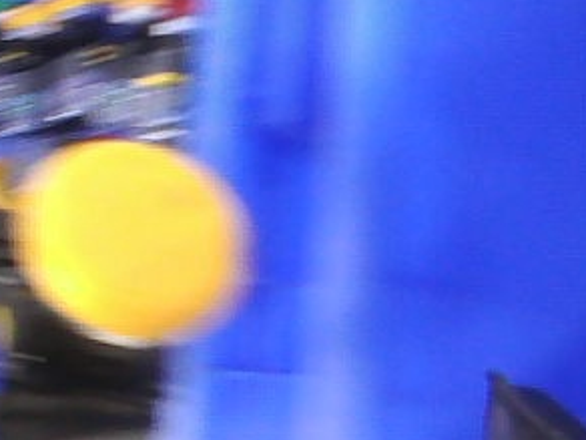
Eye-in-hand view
What depth would a depth sensor at the camera report for pixel 163,324? Answer: I'd estimate 0.158 meters.
What depth would a depth sensor at the camera report for pixel 81,157? Answer: I'd estimate 0.159 meters.
What depth would a depth sensor at the camera report for pixel 17,348? Answer: I'd estimate 0.180 meters.
What depth would a depth sensor at the camera report for pixel 113,53? Answer: I'd estimate 0.509 meters.
